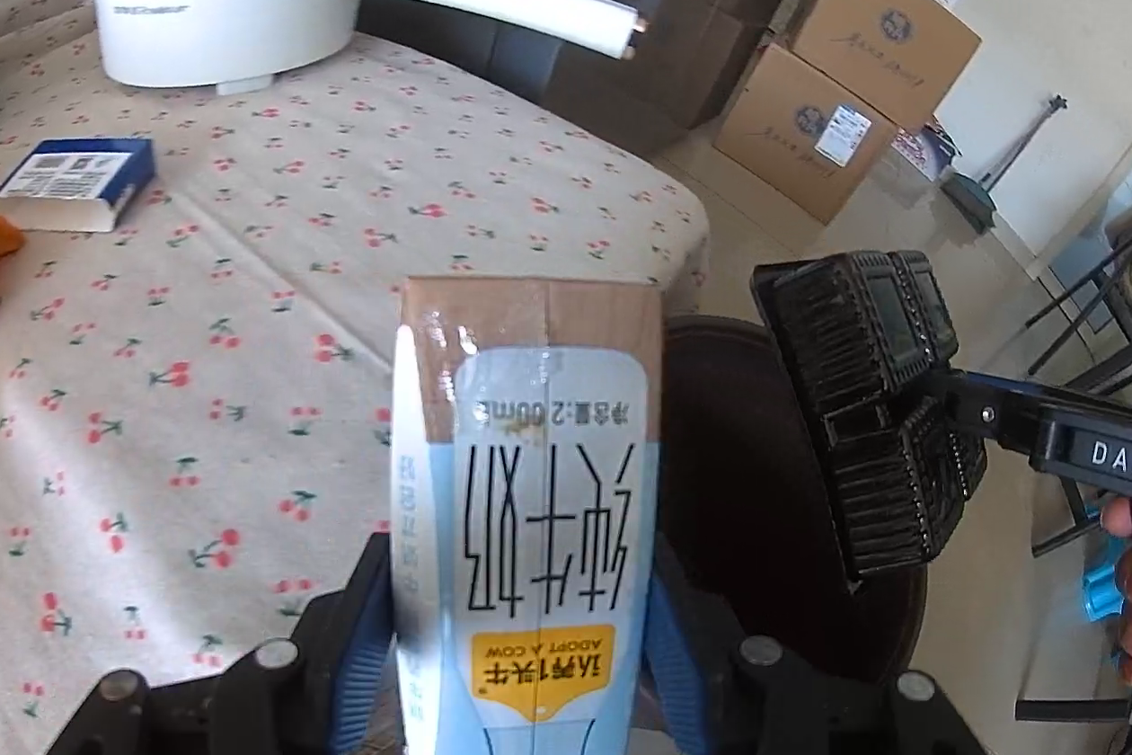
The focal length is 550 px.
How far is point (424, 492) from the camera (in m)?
0.093
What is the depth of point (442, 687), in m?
0.096
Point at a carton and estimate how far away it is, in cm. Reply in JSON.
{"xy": [526, 386], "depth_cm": 9.1}
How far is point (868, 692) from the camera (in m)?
0.069
